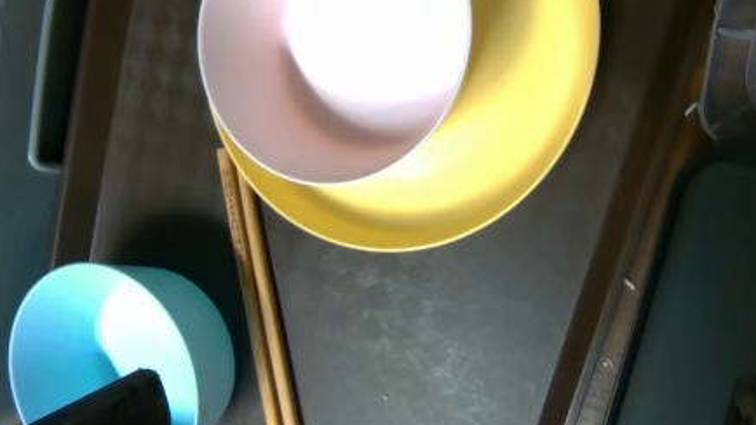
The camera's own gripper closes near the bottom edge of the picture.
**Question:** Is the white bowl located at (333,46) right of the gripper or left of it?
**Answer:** left

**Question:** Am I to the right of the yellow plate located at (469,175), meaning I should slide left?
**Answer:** no

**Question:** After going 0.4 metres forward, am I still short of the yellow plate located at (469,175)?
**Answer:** no

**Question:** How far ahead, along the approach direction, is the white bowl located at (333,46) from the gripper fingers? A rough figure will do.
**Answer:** 21 centimetres

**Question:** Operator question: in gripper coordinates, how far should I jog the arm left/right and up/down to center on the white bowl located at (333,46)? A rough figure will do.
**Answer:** 5 centimetres to the left and 3 centimetres up

